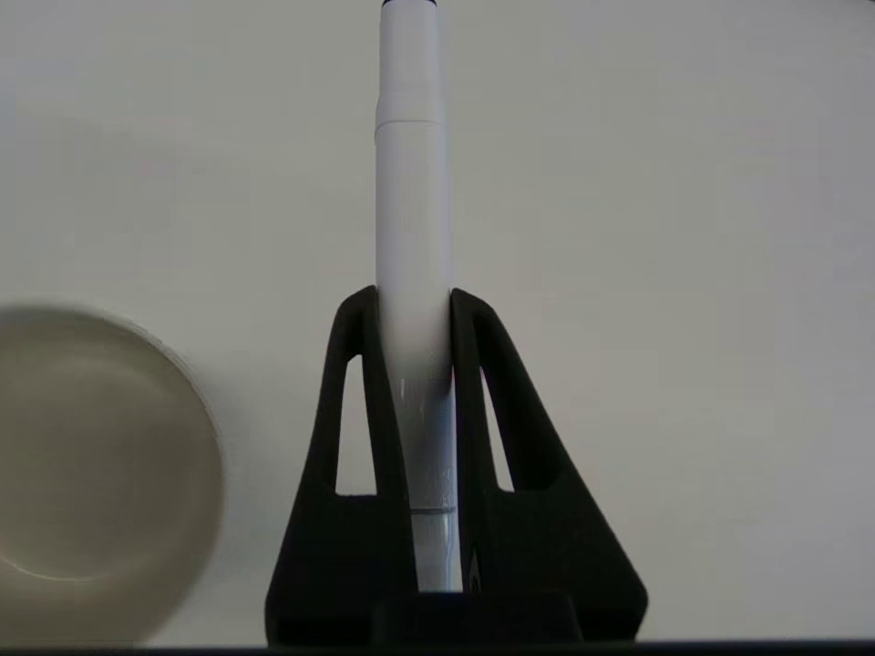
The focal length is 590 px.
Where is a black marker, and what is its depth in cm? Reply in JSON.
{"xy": [412, 219], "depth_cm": 12.2}
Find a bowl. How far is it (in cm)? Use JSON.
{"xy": [28, 473], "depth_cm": 22.1}
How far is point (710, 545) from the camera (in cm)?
28.6
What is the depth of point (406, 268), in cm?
12.0
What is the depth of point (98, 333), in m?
0.20
